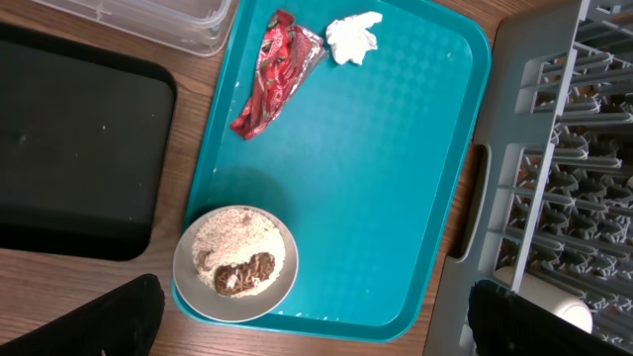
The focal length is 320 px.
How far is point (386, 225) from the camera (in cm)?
40.2
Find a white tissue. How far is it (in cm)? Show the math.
Pixel: (353, 37)
Opposite edges: (325, 38), (376, 38)
Apparent span = 376 - 325 = 51 px
Real span ≈ 5.3 cm
Depth = focal length * real span / apparent span = 320 * 5.3 / 51 = 33.3 cm
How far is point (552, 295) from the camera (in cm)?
34.5
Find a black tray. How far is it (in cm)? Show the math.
Pixel: (68, 148)
Opposite edges: (66, 255), (90, 46)
Apparent span = sqrt((90 - 66)^2 + (255 - 46)^2) = 210 px
Real span ≈ 20.4 cm
Depth = focal length * real span / apparent span = 320 * 20.4 / 210 = 31.1 cm
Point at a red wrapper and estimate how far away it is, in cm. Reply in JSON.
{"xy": [275, 73], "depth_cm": 33.1}
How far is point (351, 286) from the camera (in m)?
0.40
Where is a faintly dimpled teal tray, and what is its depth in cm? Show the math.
Pixel: (376, 198)
Opposite edges: (206, 129), (452, 196)
Apparent span = sqrt((452 - 206)^2 + (196 - 129)^2) = 255 px
Real span ≈ 30.4 cm
Depth = focal length * real span / apparent span = 320 * 30.4 / 255 = 38.1 cm
